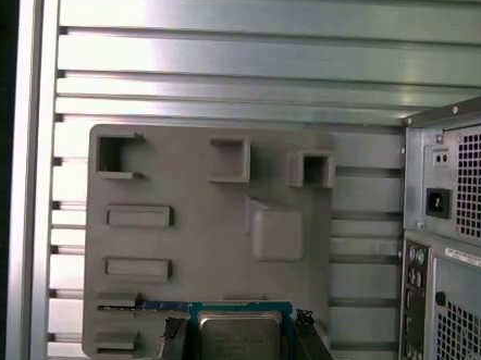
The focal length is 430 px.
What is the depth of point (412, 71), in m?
0.395
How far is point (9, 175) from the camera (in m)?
1.224
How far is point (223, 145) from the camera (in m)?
0.382
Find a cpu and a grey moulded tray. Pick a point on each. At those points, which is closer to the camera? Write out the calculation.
Cpu: pixel (241, 356), depth ~ 14.9 cm
Grey moulded tray: pixel (194, 183), depth ~ 38.4 cm
Compare the depths: 14.9 < 38.4
Answer: cpu
